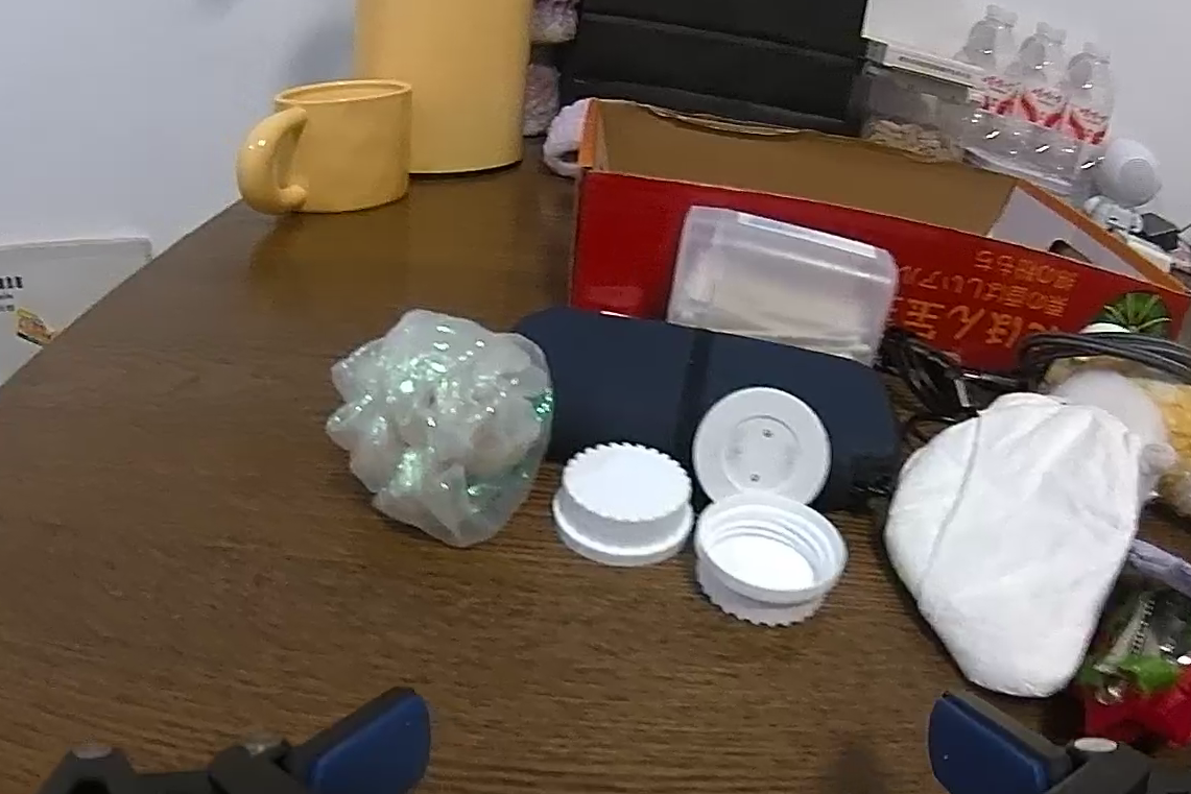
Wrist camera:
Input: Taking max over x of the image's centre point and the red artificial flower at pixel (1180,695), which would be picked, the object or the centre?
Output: the object
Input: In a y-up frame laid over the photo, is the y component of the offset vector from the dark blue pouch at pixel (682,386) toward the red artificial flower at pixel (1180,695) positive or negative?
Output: negative
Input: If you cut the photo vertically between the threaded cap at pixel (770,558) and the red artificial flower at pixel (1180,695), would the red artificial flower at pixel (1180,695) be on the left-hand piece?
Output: no
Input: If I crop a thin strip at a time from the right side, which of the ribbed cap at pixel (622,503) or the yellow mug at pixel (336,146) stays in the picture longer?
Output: the yellow mug
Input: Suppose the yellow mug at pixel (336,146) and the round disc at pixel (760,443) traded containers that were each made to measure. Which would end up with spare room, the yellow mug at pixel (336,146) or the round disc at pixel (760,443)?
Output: the round disc
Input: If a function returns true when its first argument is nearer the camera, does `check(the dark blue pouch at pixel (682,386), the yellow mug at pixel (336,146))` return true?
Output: yes
